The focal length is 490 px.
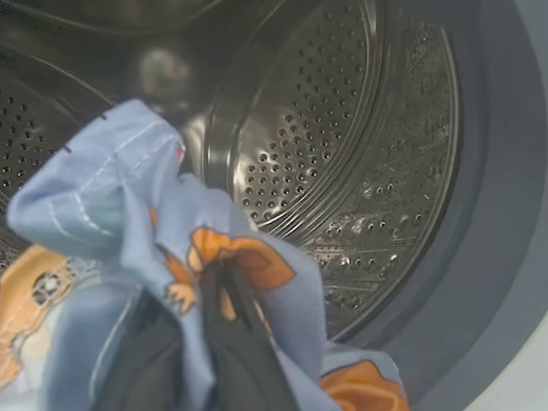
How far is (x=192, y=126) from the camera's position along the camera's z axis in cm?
46.7

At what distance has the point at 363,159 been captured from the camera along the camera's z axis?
1.750 feet

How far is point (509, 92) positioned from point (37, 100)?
0.37 m

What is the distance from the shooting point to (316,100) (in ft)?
1.64

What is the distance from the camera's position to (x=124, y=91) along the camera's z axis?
1.414ft

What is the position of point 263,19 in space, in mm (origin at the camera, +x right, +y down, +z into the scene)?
(-9, -168, 435)

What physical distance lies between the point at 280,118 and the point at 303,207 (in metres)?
0.11

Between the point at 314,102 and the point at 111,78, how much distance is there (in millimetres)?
202

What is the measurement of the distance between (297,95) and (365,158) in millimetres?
103

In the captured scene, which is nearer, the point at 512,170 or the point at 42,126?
the point at 512,170

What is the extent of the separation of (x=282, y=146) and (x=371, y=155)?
3.64 inches

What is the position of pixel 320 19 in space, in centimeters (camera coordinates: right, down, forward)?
(4.3, -17.3, 45.4)

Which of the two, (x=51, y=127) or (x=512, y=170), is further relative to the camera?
(x=51, y=127)

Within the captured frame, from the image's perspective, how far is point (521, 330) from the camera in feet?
0.78

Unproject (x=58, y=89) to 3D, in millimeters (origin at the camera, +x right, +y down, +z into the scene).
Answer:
(-193, -104, 413)

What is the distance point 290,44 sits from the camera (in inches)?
18.07

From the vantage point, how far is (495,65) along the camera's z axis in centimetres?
18.5

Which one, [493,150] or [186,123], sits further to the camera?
[186,123]

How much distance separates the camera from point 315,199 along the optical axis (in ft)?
1.81

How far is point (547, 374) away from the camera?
0.869 feet

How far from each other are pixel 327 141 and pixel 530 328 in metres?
0.32
